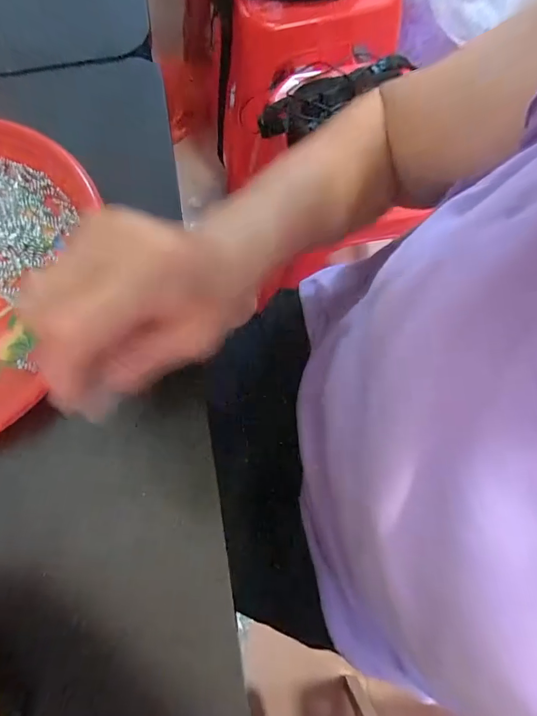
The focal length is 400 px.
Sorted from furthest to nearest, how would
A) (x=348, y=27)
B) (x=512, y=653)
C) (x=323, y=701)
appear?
(x=323, y=701)
(x=348, y=27)
(x=512, y=653)

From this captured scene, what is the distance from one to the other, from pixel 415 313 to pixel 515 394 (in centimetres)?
5.5

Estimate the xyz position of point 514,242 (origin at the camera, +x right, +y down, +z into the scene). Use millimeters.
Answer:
(99, -50, 173)

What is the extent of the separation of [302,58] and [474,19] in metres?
0.543

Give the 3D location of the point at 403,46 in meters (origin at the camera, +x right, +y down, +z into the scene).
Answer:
(0.386, -0.924, 1.130)

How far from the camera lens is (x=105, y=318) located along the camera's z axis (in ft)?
0.487

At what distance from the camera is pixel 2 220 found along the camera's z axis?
252 millimetres

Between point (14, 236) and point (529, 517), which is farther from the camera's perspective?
point (14, 236)

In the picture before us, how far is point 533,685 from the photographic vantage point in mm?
169

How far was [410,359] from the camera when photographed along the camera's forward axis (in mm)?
220

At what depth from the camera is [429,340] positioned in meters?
0.211

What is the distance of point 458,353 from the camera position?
0.203 meters

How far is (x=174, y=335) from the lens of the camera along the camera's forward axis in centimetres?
17.0

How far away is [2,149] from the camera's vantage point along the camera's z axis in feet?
0.848

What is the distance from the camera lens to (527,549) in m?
0.181

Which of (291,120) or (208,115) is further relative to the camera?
(208,115)

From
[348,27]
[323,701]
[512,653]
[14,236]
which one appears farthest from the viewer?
[323,701]

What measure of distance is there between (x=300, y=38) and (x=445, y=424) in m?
0.853

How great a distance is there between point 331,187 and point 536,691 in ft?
0.929

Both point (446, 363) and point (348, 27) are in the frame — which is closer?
point (446, 363)

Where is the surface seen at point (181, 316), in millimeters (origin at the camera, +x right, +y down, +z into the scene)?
(-39, -19, 167)

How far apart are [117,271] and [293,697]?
1060 mm

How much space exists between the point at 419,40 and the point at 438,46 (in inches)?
3.68
